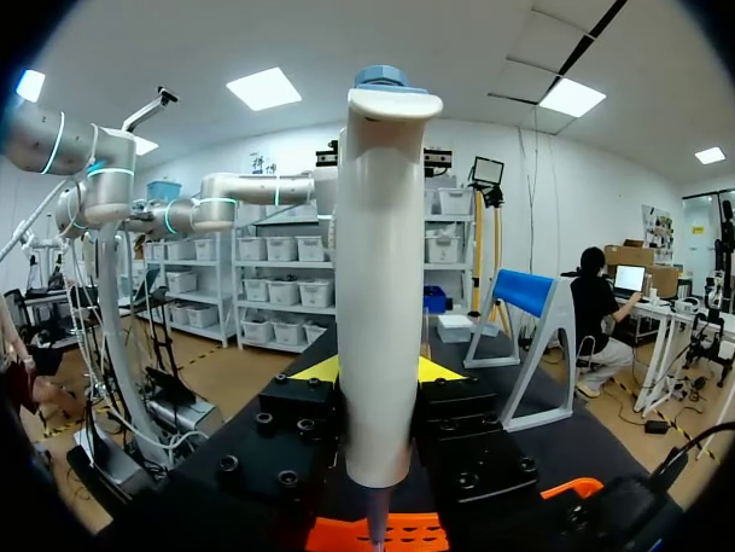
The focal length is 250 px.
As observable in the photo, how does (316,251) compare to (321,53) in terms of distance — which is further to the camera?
(316,251)

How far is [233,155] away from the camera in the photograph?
9.398 ft

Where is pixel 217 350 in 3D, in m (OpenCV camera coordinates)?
(-1.651, 0.838, 2.376)

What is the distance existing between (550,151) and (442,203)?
188.1 cm

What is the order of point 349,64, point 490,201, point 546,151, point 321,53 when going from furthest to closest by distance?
point 546,151, point 490,201, point 349,64, point 321,53

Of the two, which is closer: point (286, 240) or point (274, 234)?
point (286, 240)

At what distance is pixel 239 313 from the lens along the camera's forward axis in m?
2.650

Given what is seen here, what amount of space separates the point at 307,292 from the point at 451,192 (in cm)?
156.5

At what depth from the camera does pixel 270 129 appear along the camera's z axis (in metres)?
2.721

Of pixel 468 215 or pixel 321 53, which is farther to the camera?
pixel 468 215

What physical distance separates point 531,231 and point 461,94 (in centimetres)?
166.5

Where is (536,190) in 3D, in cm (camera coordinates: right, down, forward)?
(196.2, -98.1, 236.8)

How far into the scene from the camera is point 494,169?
1.760 m

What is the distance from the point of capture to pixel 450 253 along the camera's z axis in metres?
2.081

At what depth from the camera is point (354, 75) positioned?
5.709 ft

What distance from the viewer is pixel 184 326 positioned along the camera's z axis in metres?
2.626

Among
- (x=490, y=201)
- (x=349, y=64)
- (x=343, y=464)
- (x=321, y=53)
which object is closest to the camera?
(x=343, y=464)

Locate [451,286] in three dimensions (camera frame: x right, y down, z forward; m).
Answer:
(0.903, 0.121, 2.629)

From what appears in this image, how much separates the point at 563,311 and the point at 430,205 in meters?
1.975

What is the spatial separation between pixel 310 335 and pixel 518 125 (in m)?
3.337

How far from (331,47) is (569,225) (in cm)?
314.0

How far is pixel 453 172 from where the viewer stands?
2500 mm

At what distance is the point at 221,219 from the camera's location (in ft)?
2.179
